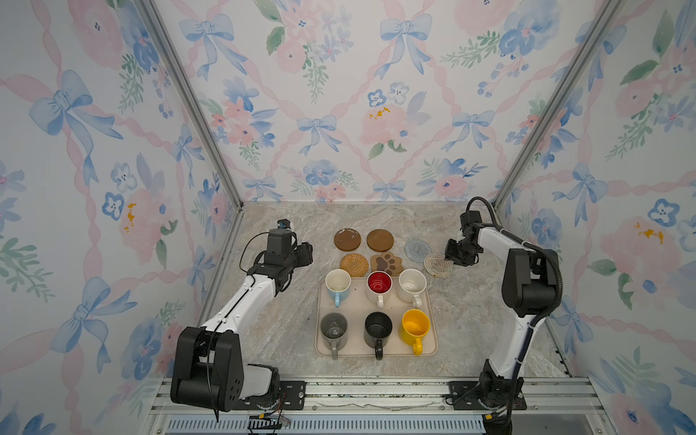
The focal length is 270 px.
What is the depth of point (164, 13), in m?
0.726
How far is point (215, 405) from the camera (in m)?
0.419
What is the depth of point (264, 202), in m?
1.237
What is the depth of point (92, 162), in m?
0.544
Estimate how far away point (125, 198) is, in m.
0.629
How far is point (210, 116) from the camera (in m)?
0.949
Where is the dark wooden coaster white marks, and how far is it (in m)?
(347, 239), 1.101 m
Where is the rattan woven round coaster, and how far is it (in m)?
(356, 265), 1.022 m
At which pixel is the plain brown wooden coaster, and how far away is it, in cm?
(379, 240), 110.5 cm
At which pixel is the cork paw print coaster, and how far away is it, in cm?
(388, 262), 103.3 cm
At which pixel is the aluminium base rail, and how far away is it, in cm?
(331, 405), 74.3 cm
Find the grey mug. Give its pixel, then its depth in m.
(334, 328), 0.842 m
